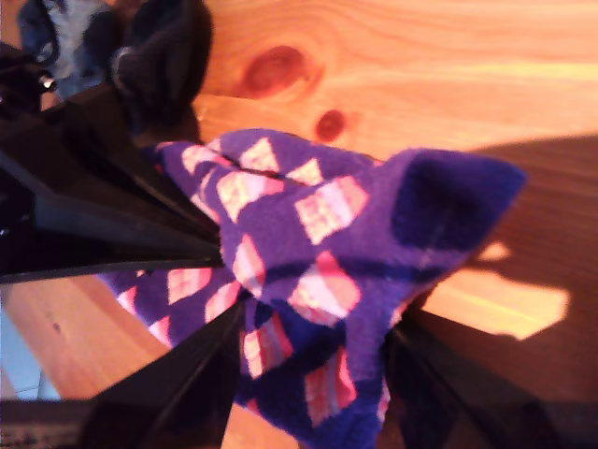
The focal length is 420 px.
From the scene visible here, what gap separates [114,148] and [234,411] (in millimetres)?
119

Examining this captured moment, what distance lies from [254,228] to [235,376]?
4.3 cm

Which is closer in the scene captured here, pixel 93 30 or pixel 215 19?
pixel 215 19

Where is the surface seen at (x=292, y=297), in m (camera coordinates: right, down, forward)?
(-0.003, 0.021, 0.121)

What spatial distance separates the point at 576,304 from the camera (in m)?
0.100

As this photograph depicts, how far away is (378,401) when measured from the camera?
0.370 ft

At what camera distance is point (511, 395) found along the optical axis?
8.0 cm

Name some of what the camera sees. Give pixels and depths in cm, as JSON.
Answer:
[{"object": "sock", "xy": [308, 215], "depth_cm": 12.0}]

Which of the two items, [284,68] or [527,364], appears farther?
[284,68]

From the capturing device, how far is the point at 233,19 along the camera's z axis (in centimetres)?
19.3

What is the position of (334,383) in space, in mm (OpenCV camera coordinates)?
(8, 45, 119)

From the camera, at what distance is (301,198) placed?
0.123 metres

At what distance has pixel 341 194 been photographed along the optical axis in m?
0.115

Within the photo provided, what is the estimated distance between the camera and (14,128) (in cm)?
13.5

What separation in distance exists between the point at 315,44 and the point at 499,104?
75 mm

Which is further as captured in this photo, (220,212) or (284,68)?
(284,68)

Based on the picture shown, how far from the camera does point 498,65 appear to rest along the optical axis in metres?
0.115

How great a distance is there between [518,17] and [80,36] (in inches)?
8.85
